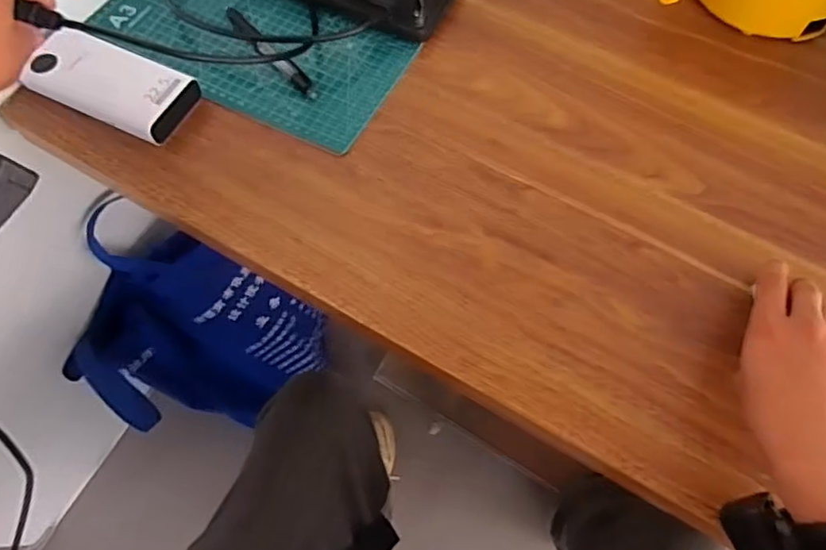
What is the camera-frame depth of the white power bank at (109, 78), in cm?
53.0
